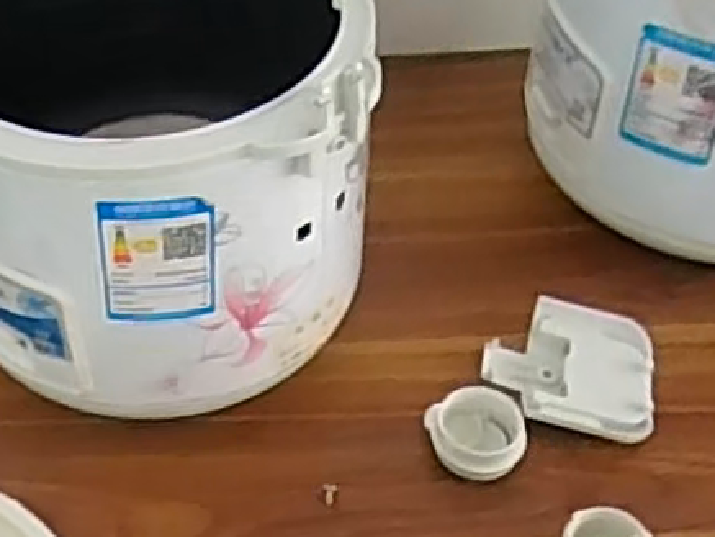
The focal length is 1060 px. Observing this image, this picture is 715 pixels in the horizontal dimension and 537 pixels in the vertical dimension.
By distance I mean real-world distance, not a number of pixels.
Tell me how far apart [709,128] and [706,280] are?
109 mm

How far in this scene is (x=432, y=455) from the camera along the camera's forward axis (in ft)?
1.657

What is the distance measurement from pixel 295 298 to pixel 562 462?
0.149 meters

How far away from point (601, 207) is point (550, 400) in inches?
4.97

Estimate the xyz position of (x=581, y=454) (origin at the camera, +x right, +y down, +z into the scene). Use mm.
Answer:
(103, 86, 515)

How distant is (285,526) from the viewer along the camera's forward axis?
476 mm

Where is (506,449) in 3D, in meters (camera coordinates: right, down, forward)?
(0.067, 0.083, 0.502)

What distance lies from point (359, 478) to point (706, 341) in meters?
0.205

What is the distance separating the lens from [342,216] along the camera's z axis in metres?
0.468

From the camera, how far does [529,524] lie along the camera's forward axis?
0.487 metres

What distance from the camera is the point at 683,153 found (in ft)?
1.787

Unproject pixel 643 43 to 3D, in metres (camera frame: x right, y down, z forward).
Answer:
(0.135, -0.107, 0.525)

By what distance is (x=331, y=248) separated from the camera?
0.471 metres

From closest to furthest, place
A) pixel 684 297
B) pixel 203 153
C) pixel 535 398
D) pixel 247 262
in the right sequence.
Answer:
pixel 203 153 → pixel 247 262 → pixel 535 398 → pixel 684 297

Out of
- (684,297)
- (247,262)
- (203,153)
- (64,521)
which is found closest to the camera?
(203,153)

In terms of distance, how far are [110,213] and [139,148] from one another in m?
0.028

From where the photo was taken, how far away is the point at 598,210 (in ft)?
1.970

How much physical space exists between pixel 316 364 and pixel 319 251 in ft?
0.313

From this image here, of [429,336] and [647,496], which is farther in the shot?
[429,336]

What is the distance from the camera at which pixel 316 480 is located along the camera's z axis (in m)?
0.492

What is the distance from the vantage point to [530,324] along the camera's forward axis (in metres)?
0.564

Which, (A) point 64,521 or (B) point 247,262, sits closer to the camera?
(B) point 247,262

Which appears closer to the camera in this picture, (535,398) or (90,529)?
(90,529)
